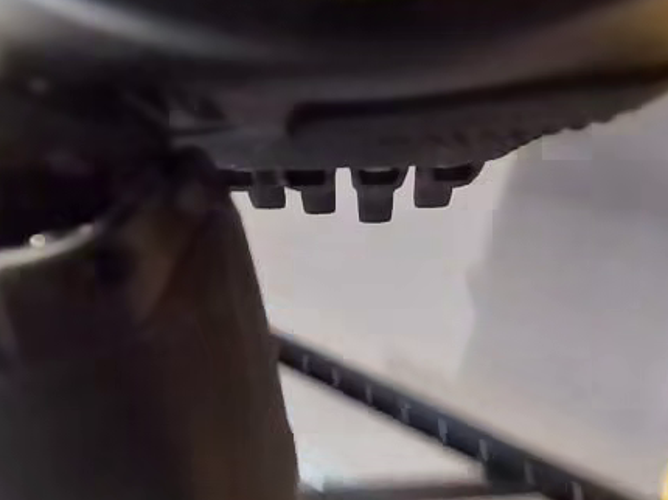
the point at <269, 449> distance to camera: 6.8cm
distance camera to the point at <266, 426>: 6.7cm
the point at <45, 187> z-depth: 5.4cm
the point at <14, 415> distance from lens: 4.9cm
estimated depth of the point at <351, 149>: 6.8cm
